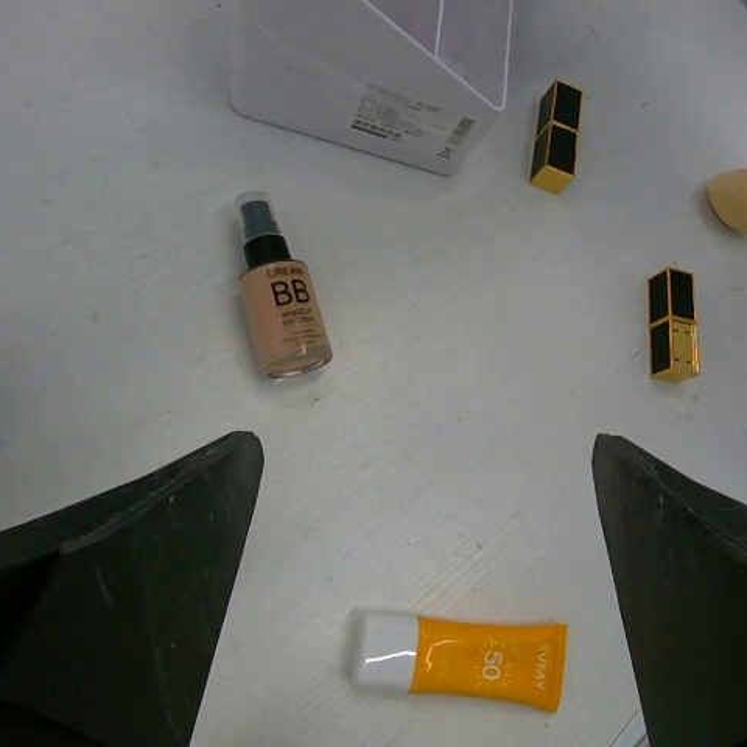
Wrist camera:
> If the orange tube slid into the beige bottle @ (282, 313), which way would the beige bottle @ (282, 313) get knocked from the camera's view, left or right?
Left.
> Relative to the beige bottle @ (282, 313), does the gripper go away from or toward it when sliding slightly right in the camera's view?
Away from.
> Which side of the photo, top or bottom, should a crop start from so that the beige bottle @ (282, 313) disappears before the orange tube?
Top.
